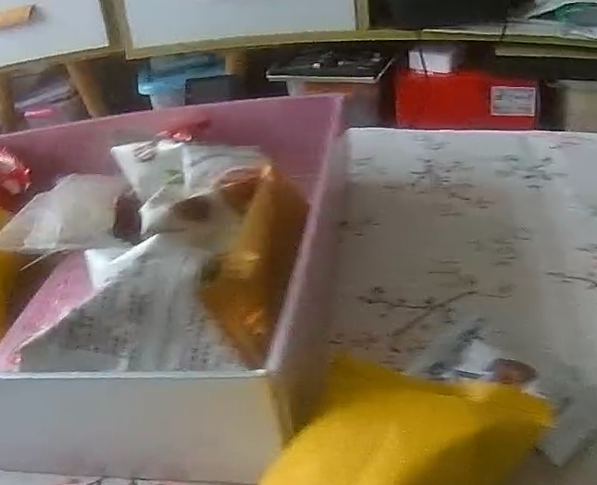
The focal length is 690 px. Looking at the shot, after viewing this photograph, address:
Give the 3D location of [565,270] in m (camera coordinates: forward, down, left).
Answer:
(0.279, 0.009, -0.113)

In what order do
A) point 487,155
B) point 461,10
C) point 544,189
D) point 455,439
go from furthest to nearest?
point 461,10 → point 487,155 → point 544,189 → point 455,439

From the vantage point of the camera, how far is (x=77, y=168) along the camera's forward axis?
0.367m

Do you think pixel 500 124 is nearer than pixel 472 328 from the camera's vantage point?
No

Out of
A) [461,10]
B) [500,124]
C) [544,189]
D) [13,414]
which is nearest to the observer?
[13,414]

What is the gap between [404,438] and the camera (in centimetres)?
16.0

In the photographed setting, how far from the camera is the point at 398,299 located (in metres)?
0.271

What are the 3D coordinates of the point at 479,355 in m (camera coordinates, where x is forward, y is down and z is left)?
(0.215, 0.035, -0.059)

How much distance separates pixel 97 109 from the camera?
1.195 meters

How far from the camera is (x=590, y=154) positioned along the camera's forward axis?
0.367m

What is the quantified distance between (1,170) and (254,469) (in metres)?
0.241

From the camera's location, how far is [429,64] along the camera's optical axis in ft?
3.446

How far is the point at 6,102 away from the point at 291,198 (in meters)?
1.130

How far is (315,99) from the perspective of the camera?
0.332 m

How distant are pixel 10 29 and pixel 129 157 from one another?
0.947 metres

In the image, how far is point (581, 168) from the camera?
354 mm

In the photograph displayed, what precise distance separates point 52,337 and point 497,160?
261 mm

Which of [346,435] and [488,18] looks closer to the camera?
[346,435]

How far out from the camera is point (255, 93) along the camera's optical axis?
1145mm

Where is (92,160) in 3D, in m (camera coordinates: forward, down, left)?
(0.364, -0.048, 0.111)

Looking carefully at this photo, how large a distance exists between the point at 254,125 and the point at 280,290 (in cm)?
15.1

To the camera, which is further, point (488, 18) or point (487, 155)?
point (488, 18)

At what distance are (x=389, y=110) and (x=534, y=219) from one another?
34.06 inches
